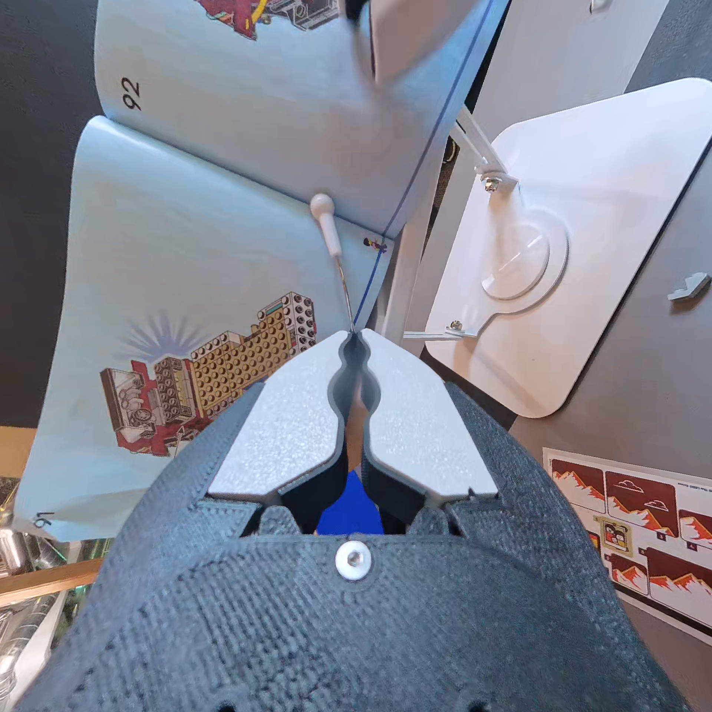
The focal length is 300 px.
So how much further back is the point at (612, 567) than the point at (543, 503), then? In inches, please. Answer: about 5.1 inches
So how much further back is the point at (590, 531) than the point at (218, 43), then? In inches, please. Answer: about 4.1 inches
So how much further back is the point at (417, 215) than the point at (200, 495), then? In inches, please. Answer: about 2.8 inches
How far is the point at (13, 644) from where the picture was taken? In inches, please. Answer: about 125.9 inches
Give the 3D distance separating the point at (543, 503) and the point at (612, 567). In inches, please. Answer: about 8.2 inches
